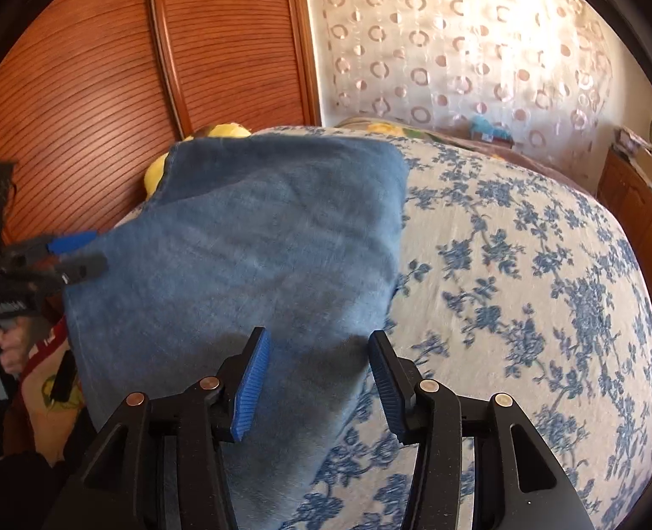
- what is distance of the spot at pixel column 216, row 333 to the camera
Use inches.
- Estimated at 5 inches.
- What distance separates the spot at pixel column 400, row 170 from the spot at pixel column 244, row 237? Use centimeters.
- About 12 centimeters.
